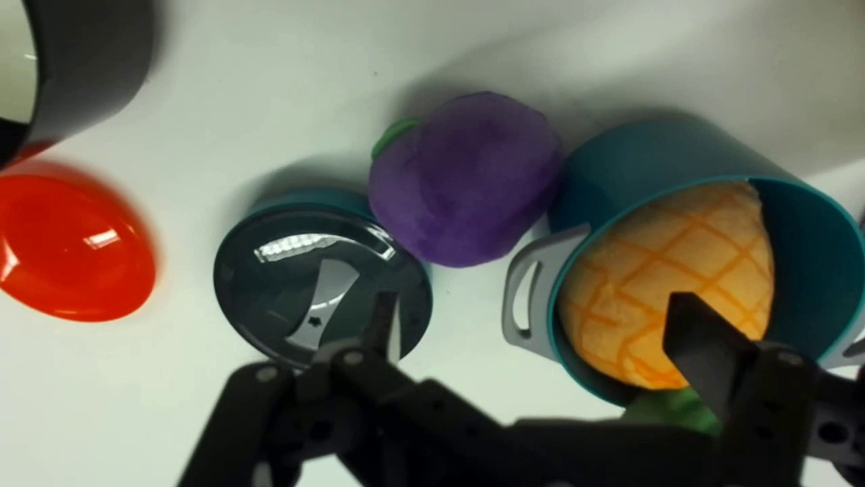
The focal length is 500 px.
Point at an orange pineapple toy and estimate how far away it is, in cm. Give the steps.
Location: (689, 242)
Opposite edges: (576, 352), (765, 230)
Apparent size = √((765 − 576)² + (352 − 230)²) = 225 px
Actual size ≈ 8.1 cm
Distance = focal length × actual size / apparent size = 500 × 8.1 / 225 = 18.0 cm
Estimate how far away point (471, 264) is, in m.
0.21
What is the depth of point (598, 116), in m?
0.23
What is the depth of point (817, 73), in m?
0.21
